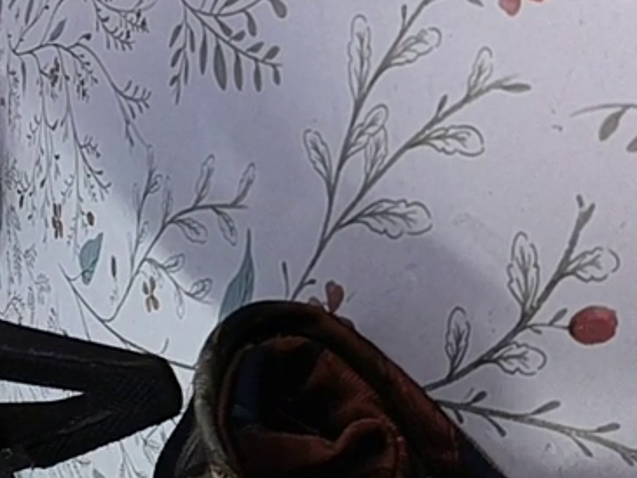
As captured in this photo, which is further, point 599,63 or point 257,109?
point 257,109

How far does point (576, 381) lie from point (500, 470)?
2.2 cm

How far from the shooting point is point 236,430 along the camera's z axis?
0.092 m

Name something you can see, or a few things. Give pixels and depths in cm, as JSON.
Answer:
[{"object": "small coil", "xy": [313, 475], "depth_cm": 9.0}]

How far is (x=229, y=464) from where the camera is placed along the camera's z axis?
8.4cm

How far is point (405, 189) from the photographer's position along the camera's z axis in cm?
10.8

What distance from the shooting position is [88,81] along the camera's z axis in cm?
23.4

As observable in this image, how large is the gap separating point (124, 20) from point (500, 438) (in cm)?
19.1

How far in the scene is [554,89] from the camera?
8.5 cm

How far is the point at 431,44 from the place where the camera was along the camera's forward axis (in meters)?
0.102

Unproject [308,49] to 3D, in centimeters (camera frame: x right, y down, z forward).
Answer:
(-0.2, -4.2, 12.7)

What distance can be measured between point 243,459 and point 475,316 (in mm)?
45

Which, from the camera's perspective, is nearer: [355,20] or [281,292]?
[355,20]

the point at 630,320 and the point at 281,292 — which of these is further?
the point at 281,292

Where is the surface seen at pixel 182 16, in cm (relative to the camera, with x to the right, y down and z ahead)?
(-4.1, -6.8, 17.0)

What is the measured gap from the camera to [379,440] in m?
0.097

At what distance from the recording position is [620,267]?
0.255ft
